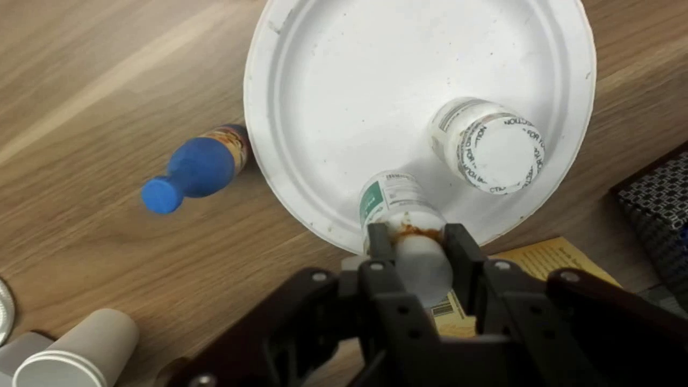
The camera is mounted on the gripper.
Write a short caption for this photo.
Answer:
Robot gripper reaching over a plate with white bottles
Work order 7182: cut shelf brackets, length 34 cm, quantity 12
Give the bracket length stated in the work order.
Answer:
34 cm
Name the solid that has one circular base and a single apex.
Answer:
a cone
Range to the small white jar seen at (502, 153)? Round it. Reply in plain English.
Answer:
Close to 0.19m.
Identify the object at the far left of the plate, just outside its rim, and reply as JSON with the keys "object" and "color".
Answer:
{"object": "bottle", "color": "blue"}
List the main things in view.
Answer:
plate, white bottles, blue bottle, cups, black gripper
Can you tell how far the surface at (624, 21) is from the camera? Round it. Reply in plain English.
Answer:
It's about 0.25m away.
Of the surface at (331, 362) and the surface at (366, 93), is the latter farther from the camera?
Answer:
no
